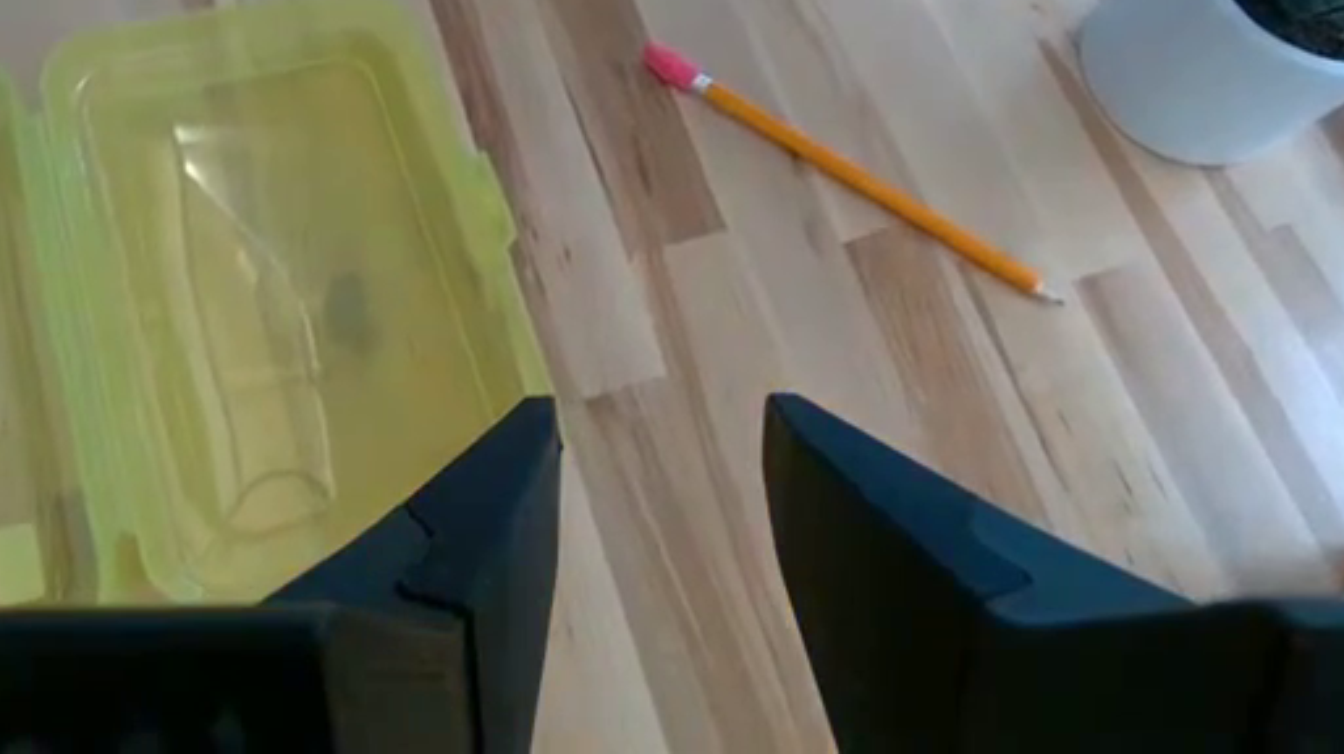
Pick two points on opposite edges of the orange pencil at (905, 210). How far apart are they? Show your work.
Actual size ≈ 20.5 cm
Edge pixels: (646, 52), (1057, 303)
Apparent size = sqrt((1057 - 646)^2 + (303 - 52)^2) = 482 px
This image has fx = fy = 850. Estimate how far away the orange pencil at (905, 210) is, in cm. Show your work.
Depth = focal length * actual size / apparent size = 850 * 20.5 / 482 = 36.2 cm
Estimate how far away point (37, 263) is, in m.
0.305
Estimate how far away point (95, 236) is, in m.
0.322
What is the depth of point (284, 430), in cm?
30.6
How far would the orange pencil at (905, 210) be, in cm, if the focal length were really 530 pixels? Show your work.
Depth = focal length * actual size / apparent size = 530 * 20.5 / 482 = 22.5 cm
